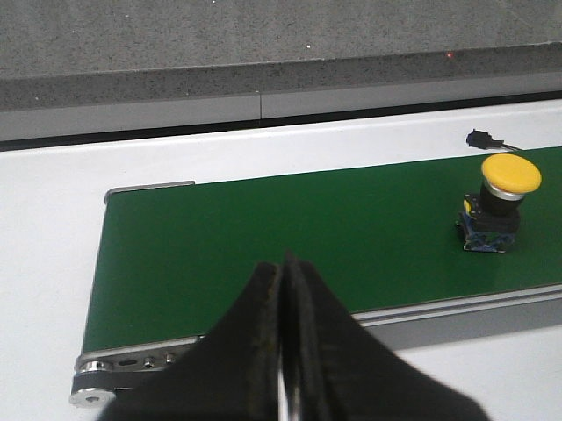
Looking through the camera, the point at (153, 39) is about 53.8 cm away.
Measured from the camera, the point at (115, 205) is 37.5 cm away.
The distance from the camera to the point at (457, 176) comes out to 40.4 cm.
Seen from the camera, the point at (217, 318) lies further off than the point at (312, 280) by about 19.4 cm.
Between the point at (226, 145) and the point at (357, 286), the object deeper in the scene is the point at (226, 145).
